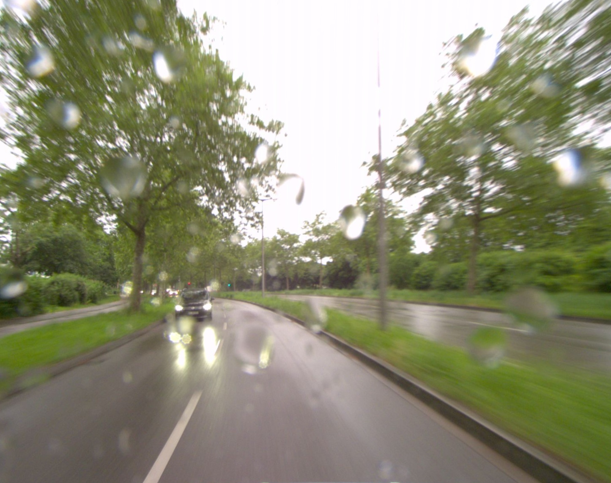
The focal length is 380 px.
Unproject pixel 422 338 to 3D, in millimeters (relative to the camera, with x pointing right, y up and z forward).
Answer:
(2413, -2065, 8246)

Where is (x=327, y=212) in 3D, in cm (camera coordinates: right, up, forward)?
(276, 395, 5659)

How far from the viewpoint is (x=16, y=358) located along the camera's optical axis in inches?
325

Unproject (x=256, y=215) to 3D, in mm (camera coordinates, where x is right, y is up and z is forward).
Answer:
(-2951, 1425, 22336)

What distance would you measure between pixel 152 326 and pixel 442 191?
1829 centimetres

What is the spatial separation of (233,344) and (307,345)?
8.02ft

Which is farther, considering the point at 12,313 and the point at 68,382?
the point at 12,313

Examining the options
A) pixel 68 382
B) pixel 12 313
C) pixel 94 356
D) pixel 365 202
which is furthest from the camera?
pixel 365 202

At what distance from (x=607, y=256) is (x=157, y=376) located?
27.8 metres

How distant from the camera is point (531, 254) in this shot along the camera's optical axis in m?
31.5

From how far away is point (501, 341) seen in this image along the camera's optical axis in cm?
968

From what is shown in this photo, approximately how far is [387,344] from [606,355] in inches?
158

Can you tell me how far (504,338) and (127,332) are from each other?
11523 mm

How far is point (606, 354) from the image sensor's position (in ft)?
25.7

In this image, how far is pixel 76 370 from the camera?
7769mm

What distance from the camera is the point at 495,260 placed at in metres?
34.4

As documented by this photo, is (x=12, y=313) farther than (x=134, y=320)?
Yes

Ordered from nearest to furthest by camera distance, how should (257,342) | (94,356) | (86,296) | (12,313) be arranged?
(94,356), (257,342), (12,313), (86,296)

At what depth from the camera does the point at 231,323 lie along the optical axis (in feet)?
57.1

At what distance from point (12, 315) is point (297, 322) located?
633 inches

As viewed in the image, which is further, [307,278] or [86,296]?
[307,278]

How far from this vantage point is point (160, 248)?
32.4 metres

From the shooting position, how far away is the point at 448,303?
22.4 meters
